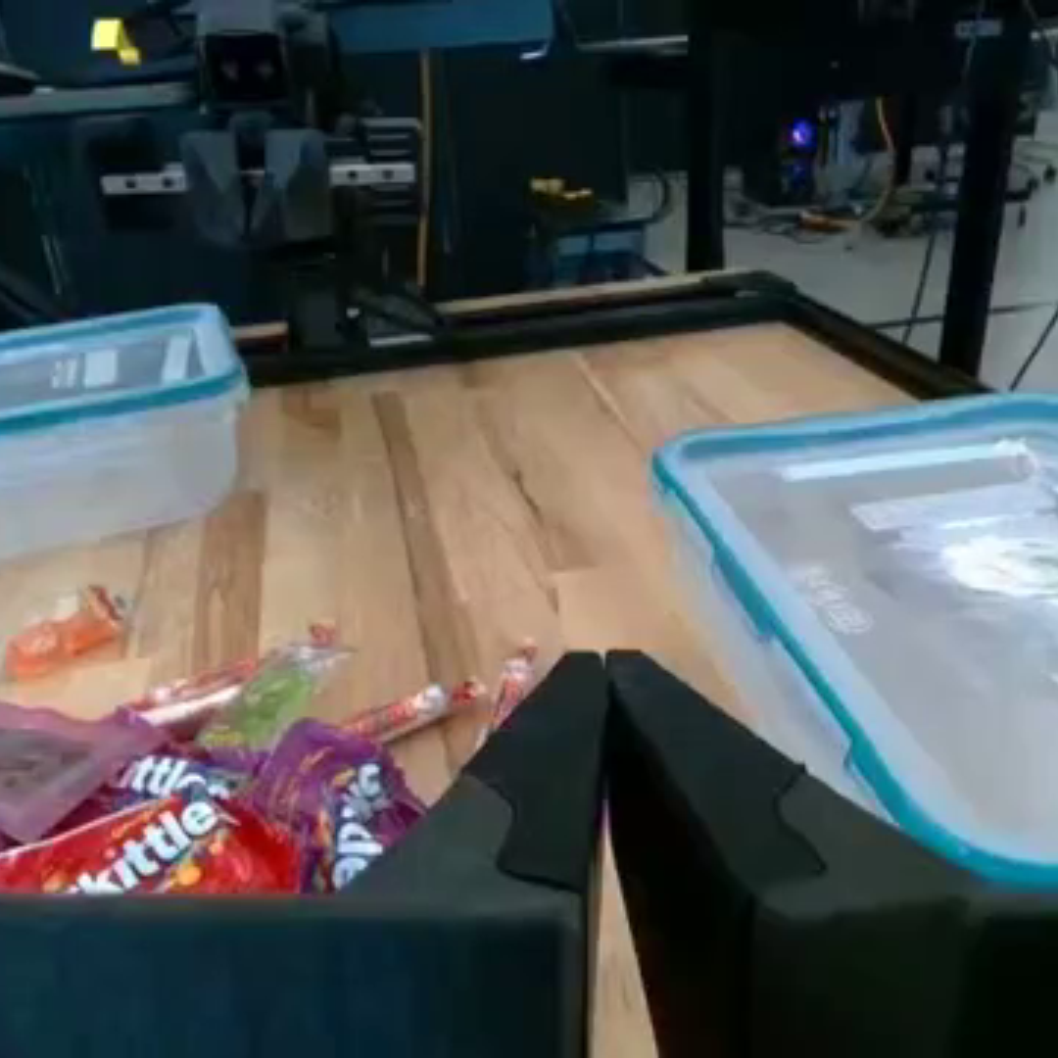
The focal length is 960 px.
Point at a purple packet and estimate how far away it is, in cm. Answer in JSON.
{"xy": [330, 792], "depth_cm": 30.7}
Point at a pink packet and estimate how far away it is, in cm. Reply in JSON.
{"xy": [10, 765], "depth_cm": 33.8}
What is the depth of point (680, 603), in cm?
42.6
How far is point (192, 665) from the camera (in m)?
0.410
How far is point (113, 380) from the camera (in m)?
0.559
